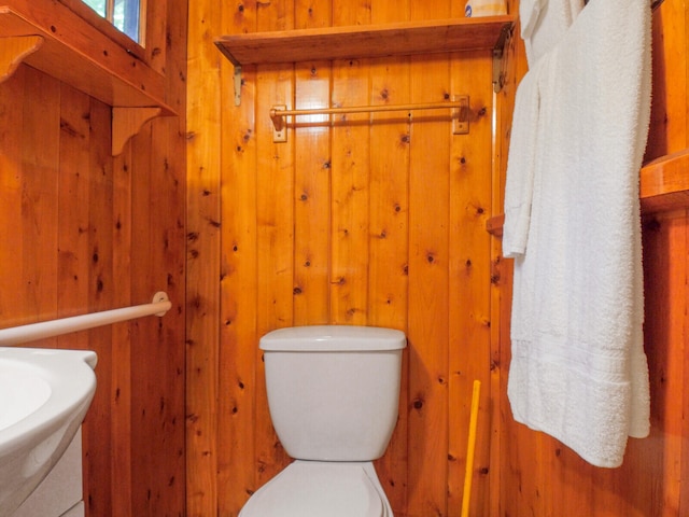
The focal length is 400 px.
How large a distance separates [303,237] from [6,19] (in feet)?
3.01

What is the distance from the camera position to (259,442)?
1410 mm

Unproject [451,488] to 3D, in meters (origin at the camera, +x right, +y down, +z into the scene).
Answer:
(0.36, 0.77, 1.33)

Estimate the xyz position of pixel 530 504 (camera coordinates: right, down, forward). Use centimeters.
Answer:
(51, 67, 109)

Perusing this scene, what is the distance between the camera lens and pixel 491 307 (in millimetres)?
1332

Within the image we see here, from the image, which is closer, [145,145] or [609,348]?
[609,348]

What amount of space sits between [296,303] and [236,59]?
0.87 metres

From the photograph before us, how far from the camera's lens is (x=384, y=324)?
1.36 metres

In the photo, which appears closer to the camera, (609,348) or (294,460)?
(609,348)

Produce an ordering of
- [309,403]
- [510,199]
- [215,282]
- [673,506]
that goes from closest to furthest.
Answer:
[673,506] < [510,199] < [309,403] < [215,282]

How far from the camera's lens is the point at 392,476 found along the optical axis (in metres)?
1.35

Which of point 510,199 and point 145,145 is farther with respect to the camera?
point 145,145

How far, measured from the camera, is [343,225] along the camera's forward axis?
139 cm

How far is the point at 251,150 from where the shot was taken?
4.69ft

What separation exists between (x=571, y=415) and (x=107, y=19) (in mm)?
1236

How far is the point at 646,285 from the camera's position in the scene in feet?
2.11

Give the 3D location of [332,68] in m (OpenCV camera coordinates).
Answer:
(-0.04, -0.67, 1.39)

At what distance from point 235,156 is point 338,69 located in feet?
1.57

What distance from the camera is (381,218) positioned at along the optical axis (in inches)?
54.1

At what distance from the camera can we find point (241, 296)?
1435mm

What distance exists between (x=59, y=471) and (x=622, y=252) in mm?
903

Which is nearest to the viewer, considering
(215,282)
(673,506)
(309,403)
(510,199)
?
(673,506)

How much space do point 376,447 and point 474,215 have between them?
0.80 meters
